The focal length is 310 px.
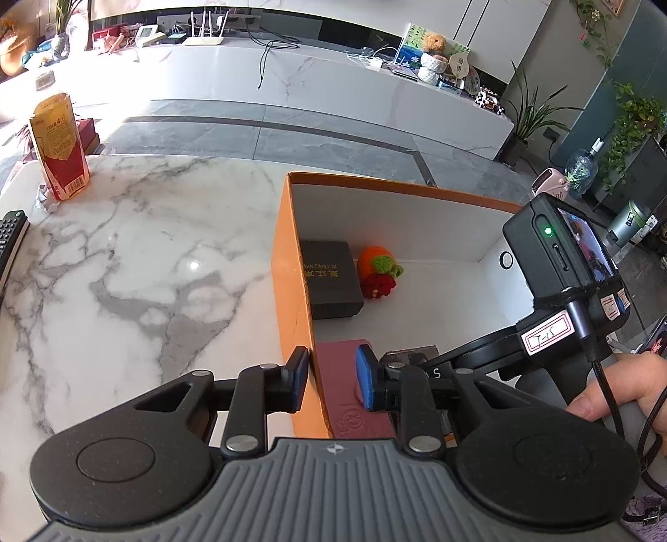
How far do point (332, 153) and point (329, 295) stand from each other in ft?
3.303

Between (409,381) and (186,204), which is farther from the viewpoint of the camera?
(186,204)

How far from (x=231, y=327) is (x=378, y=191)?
167mm

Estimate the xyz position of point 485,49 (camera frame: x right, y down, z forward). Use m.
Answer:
(0.809, -1.229, 1.172)

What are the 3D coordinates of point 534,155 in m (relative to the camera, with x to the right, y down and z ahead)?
(1.446, -0.896, 1.765)

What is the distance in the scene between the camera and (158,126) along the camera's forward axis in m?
1.013

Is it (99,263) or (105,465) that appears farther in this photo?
(99,263)

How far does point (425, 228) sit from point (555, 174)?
159.8 centimetres

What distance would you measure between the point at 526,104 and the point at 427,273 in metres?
1.768

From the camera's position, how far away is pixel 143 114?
1.045 m

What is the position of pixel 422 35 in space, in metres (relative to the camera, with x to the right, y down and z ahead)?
(0.435, -1.201, 1.133)

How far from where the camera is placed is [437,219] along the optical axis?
0.289 m

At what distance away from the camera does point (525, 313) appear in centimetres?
30.7

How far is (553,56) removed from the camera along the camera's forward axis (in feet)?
3.653

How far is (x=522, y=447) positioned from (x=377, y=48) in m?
1.744

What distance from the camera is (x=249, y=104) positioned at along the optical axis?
1224 mm

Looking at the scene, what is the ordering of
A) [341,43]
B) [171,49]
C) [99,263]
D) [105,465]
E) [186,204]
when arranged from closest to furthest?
[105,465]
[99,263]
[186,204]
[171,49]
[341,43]

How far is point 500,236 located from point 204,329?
335 millimetres

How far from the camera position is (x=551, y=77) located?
123.0cm

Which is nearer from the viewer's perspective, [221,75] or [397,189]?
[397,189]

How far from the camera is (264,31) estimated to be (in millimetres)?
1140

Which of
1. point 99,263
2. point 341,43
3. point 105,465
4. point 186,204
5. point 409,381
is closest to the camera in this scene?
point 105,465

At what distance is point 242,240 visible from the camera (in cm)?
30.7
